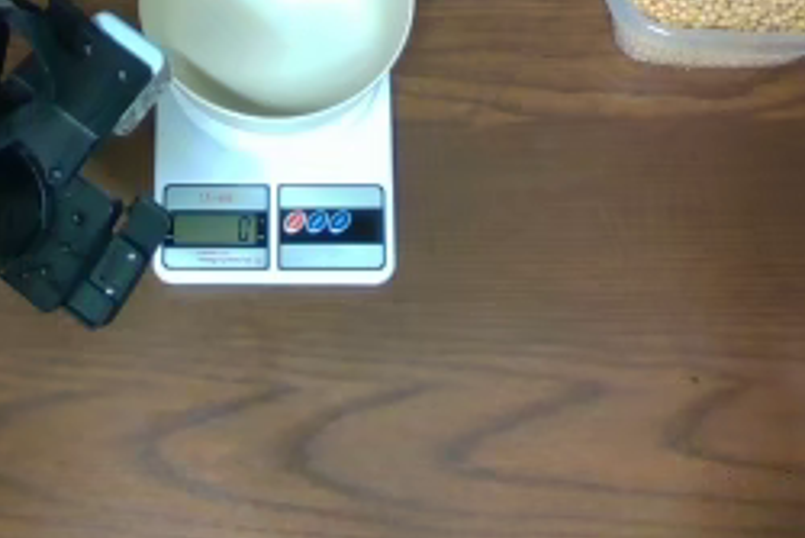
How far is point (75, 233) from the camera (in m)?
0.665
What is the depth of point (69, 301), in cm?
69.5
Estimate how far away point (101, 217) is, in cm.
65.9
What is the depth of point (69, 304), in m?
0.695
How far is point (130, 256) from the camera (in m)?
0.678
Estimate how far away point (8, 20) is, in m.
0.578
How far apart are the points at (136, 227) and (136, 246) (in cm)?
0.9
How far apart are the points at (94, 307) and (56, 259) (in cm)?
3.4
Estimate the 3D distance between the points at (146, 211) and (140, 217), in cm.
0.5
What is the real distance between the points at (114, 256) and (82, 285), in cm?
2.3
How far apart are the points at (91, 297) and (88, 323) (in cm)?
1.3
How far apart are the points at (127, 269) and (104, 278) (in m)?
0.013
